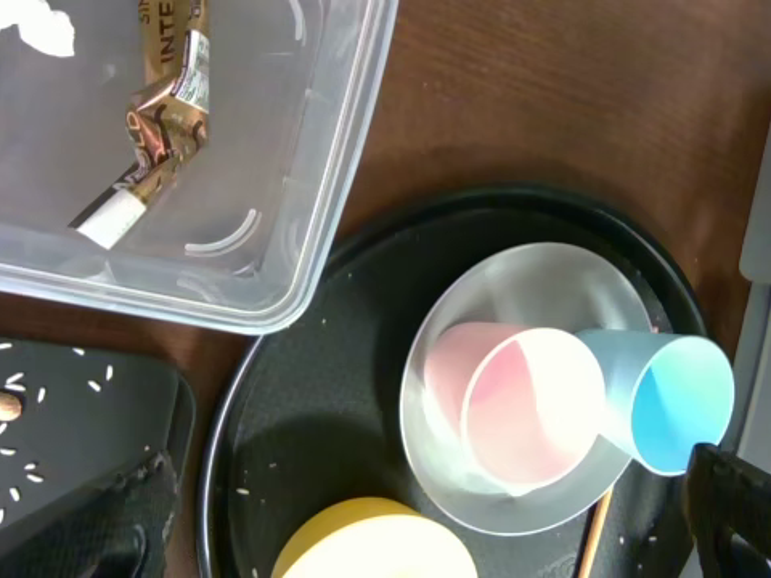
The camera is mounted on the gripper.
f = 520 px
Would you say the yellow bowl @ <367, 538> is left or right of the gripper?
Left
Would you say the pink cup @ <518, 435> is left or right of the gripper?
Right
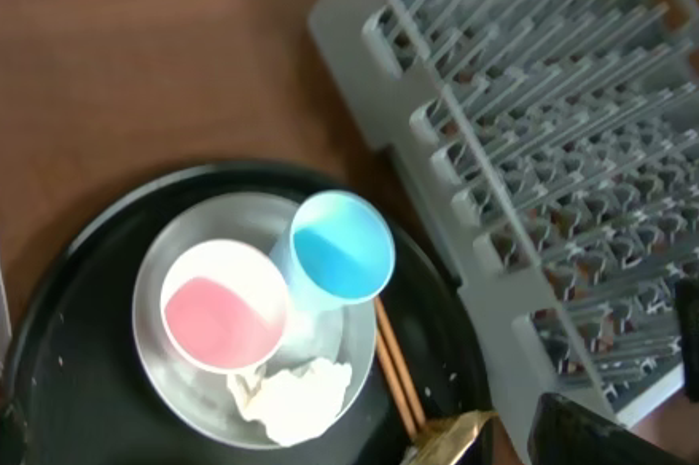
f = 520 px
Would you say the pink cup @ <223, 287> is left or right of the gripper?
Left
